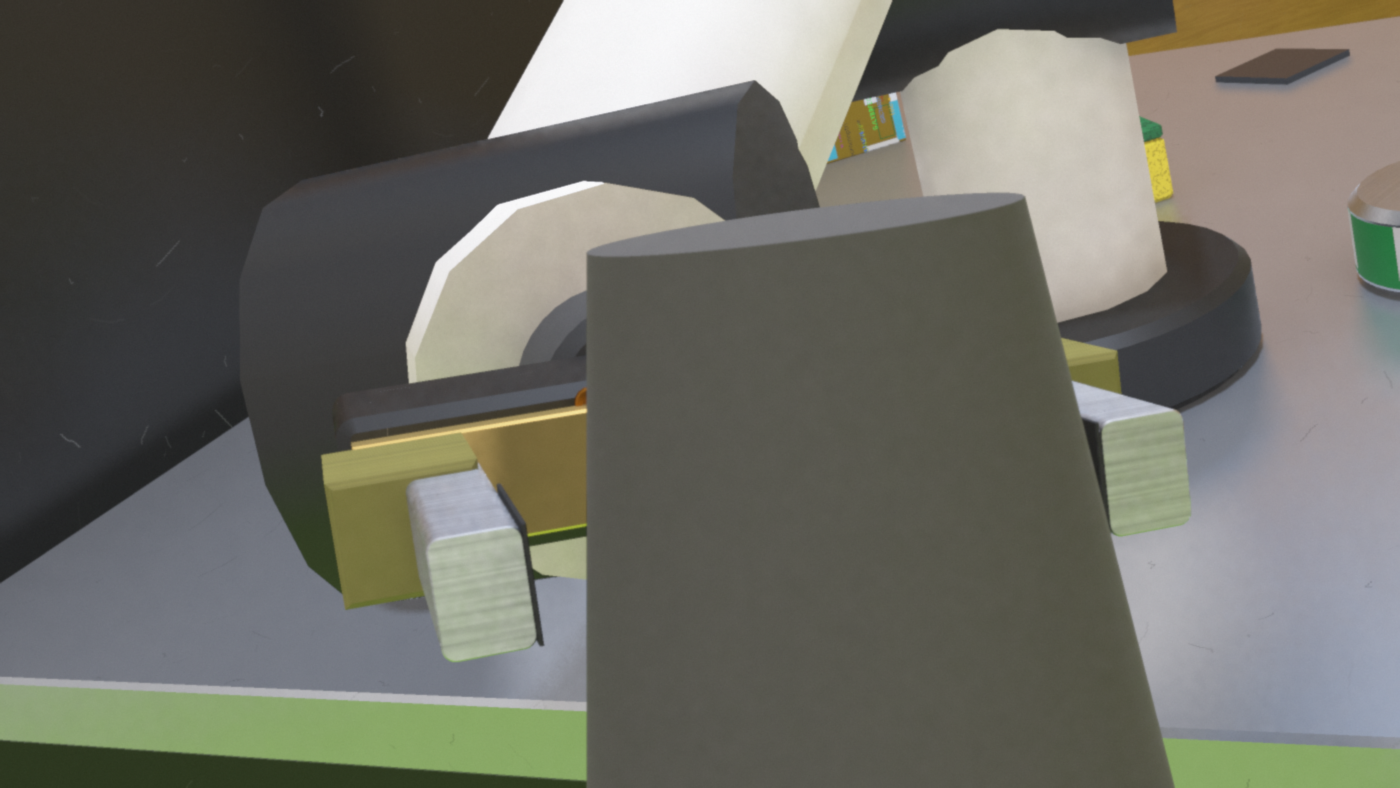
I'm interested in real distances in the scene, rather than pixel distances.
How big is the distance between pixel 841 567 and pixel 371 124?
917 millimetres

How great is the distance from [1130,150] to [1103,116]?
0.02 metres

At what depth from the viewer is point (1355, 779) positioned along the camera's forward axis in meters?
0.45

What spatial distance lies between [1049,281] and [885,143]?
466 mm

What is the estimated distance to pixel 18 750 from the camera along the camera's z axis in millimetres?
837

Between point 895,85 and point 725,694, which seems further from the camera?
point 895,85

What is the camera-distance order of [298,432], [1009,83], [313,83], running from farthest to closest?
1. [313,83]
2. [1009,83]
3. [298,432]

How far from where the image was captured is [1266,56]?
3.482 ft

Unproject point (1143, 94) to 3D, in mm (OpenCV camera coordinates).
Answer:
(258, -174, 1069)

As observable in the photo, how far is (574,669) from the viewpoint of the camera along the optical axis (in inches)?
23.15

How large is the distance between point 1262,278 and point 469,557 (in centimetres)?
59.0

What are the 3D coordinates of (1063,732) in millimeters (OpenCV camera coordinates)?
(39, 37, 199)

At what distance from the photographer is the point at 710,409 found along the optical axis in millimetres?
196

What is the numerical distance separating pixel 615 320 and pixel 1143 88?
36.72 inches

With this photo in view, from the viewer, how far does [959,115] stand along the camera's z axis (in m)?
0.65

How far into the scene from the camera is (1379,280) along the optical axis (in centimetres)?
69.6

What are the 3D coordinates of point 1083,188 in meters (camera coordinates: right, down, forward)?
(0.135, -0.072, 0.647)

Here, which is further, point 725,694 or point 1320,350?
point 1320,350

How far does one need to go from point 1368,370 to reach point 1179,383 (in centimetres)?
6.5

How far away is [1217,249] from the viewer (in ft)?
2.27

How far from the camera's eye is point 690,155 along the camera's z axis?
0.40m

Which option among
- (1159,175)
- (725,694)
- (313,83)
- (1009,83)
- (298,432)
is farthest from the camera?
(313,83)

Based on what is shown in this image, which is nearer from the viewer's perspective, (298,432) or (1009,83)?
(298,432)
